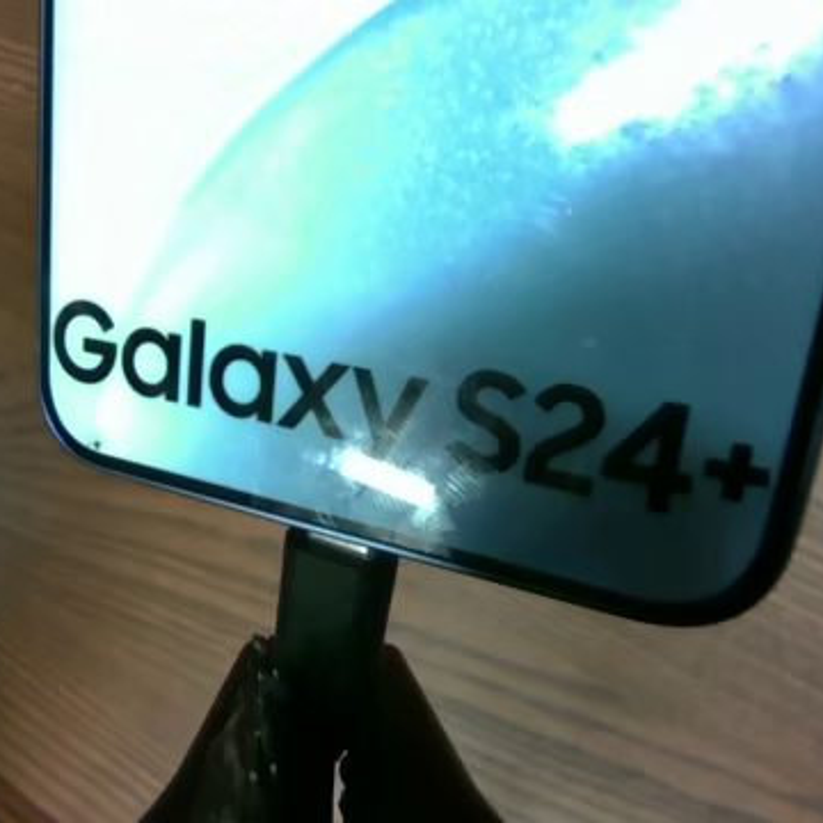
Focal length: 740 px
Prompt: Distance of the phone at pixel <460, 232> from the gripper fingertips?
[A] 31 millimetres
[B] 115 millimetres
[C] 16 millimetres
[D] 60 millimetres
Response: D

